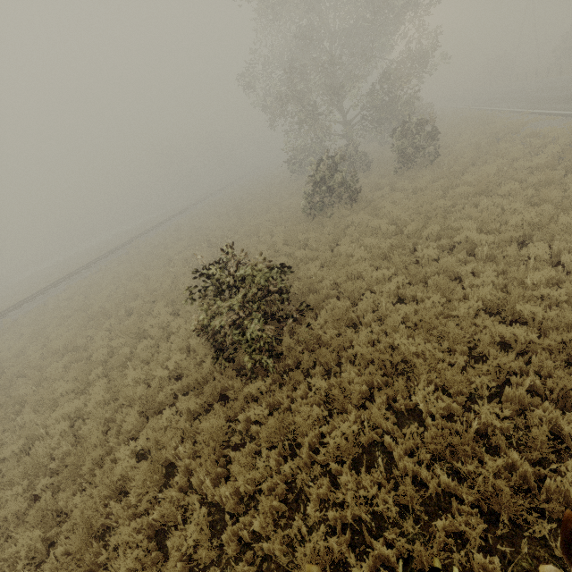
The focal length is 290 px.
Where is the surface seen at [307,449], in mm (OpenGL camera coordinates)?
(359, -2789, -4891)

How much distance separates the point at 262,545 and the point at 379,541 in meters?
1.68

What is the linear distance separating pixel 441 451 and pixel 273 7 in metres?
27.3

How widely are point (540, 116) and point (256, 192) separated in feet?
82.0

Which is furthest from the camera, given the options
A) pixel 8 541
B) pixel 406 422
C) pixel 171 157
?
pixel 171 157

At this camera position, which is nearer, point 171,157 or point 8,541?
point 8,541

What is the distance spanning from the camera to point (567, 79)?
25.5 m

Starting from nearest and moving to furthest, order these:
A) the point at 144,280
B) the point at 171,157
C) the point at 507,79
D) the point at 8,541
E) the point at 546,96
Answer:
1. the point at 8,541
2. the point at 144,280
3. the point at 546,96
4. the point at 507,79
5. the point at 171,157

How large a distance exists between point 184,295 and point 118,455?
7692mm

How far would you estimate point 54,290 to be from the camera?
24172 mm

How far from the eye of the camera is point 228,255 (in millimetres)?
6637

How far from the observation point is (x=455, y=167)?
49.3 ft

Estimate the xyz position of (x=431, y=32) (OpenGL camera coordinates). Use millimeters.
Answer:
(11259, 19643, -22172)

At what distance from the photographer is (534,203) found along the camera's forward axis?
9.57 metres

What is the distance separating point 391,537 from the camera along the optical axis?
3672mm

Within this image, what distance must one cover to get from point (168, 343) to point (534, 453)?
9.30 metres

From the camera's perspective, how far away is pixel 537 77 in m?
34.1

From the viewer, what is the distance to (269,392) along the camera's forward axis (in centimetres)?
610

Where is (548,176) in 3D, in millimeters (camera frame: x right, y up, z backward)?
(9086, 3792, -9906)

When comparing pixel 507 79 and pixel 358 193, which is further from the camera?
pixel 507 79

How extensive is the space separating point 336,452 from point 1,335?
2342 cm

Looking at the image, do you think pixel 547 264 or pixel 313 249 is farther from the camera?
pixel 313 249
